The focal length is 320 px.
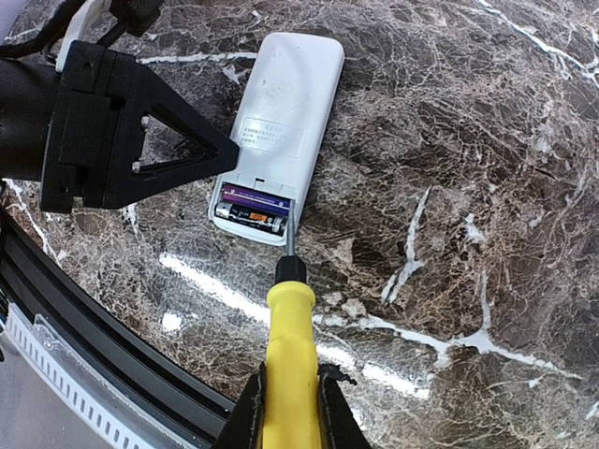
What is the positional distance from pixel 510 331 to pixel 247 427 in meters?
0.18

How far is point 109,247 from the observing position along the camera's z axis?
0.22 meters

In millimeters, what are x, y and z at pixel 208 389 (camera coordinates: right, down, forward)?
(-57, 114, 198)

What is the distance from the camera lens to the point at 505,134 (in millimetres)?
167

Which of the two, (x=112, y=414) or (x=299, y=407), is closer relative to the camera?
(x=299, y=407)

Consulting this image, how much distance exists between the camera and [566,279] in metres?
0.15

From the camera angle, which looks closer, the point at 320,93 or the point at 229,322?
the point at 320,93

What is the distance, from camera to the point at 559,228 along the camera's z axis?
0.513ft

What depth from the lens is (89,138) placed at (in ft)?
0.32

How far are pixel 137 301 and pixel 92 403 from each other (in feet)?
0.40

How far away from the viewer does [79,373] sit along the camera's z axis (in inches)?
8.68

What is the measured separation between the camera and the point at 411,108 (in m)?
0.18

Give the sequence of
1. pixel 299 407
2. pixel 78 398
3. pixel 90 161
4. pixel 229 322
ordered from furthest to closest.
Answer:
pixel 78 398
pixel 229 322
pixel 90 161
pixel 299 407

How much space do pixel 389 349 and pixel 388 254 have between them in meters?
0.06

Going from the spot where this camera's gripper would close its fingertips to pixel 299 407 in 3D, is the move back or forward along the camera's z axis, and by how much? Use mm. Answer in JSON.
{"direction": "back", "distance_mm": 17}

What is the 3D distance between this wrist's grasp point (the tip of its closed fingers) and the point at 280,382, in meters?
0.01

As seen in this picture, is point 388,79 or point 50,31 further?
point 388,79

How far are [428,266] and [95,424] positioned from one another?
1.001ft

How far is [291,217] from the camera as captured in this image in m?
0.17

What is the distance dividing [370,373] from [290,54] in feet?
0.66

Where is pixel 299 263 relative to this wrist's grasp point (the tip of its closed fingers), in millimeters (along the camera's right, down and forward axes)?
(3, -36, 40)

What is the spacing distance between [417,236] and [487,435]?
0.15 metres

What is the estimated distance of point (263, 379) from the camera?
0.09m

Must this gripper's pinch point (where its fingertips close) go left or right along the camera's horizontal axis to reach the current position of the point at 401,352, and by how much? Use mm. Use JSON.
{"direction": "right", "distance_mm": 66}

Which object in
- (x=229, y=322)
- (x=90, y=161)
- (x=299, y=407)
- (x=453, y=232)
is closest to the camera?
(x=299, y=407)

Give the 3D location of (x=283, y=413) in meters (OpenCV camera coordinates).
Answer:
(-0.002, 0.049, 0.073)

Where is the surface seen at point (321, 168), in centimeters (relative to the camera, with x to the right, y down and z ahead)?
(1.8, -3.4, 19.1)
